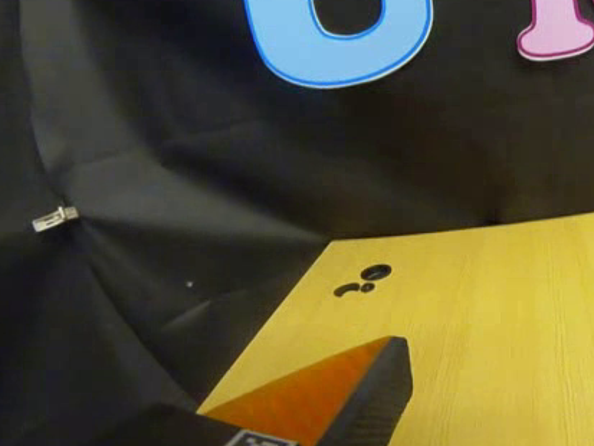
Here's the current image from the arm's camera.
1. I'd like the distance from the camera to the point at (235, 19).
67.2cm
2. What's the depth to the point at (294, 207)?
83.0cm
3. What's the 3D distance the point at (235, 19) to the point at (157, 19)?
17.2cm
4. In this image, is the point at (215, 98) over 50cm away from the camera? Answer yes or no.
Yes
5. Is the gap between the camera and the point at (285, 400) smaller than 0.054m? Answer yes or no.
No
